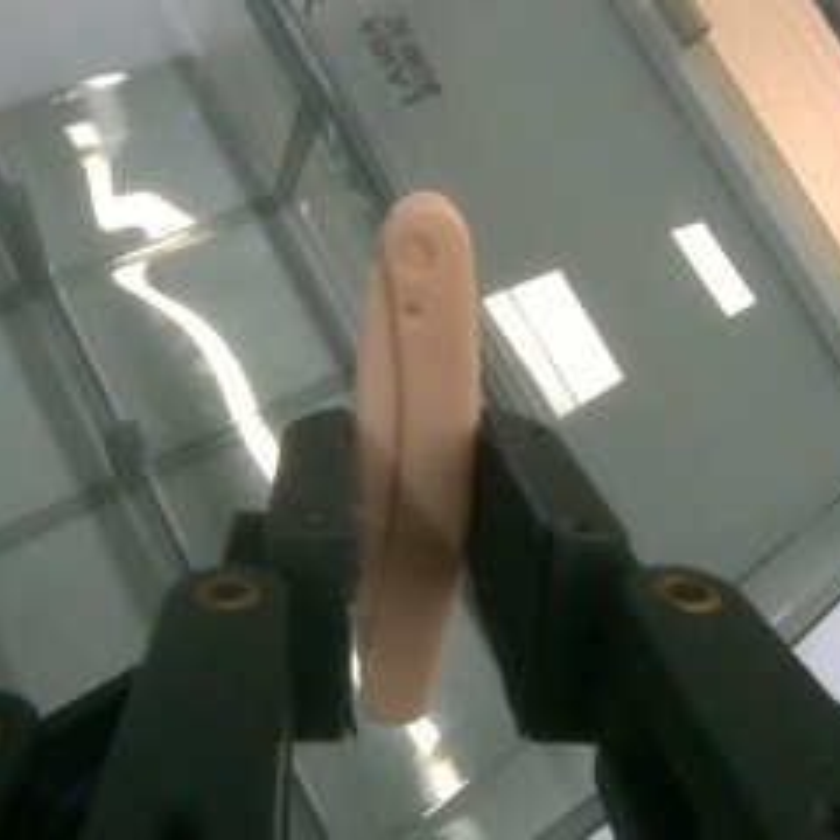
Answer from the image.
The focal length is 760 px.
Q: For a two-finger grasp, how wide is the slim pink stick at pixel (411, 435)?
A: 0.5 in
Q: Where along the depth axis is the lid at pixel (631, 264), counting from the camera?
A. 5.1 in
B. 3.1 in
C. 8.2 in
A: C
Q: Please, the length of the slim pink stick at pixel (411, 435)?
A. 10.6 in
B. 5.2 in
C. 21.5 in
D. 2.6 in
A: D
